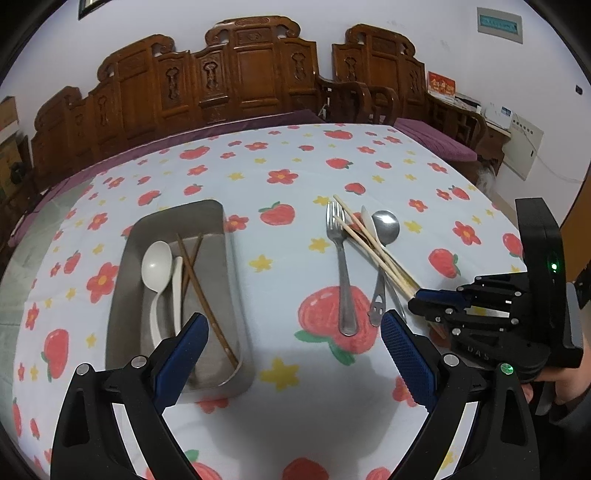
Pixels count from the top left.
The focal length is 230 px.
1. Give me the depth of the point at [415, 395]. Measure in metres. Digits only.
0.068
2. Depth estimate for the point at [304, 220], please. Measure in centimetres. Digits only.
30.7
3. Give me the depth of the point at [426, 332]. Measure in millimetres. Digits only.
193
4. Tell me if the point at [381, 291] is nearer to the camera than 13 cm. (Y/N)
N
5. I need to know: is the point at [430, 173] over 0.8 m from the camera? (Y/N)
N
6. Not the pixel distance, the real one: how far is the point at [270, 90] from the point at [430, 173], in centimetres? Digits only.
101.6
